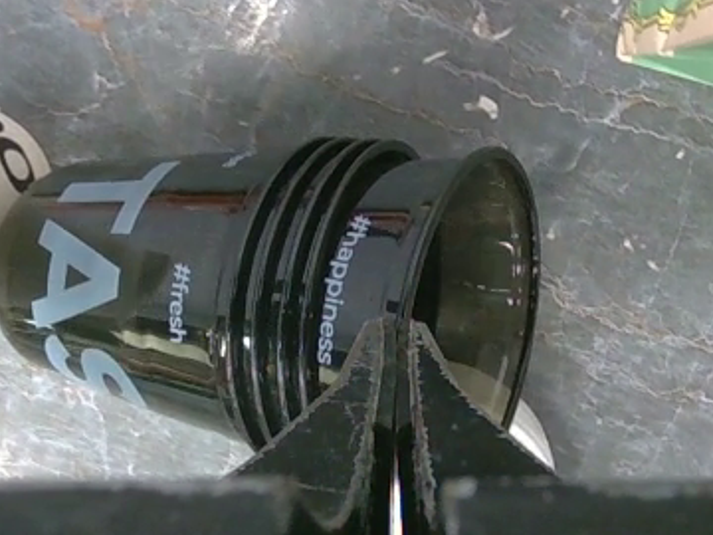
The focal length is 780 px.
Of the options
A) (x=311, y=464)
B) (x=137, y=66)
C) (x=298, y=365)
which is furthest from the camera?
(x=137, y=66)

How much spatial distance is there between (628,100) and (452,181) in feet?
0.335

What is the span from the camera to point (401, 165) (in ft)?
0.610

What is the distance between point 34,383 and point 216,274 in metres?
0.148

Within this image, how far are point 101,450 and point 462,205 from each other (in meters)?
0.173

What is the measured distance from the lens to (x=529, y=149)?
0.808 ft

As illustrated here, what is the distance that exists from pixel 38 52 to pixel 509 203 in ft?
0.558

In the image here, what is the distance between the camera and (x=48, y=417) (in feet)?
0.969

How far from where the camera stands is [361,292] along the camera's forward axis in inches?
6.32

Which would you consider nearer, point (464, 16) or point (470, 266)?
point (470, 266)

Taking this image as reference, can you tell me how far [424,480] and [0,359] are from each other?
25.6cm

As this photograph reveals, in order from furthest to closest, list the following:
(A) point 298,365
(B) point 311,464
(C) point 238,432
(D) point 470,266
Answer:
(D) point 470,266, (C) point 238,432, (A) point 298,365, (B) point 311,464

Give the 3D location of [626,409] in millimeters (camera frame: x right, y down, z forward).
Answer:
(92, 48, 260)

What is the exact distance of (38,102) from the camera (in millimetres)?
269

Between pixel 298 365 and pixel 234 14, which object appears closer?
pixel 298 365

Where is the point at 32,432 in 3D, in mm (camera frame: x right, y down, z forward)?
(-120, 61, 298)

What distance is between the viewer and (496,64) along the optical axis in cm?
24.2

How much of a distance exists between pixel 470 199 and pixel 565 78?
6.7cm

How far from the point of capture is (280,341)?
17.0 cm

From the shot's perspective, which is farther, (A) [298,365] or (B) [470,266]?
(B) [470,266]

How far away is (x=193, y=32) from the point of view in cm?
25.5

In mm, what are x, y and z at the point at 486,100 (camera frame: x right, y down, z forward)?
(42, -54, 245)

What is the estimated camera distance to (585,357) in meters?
0.258
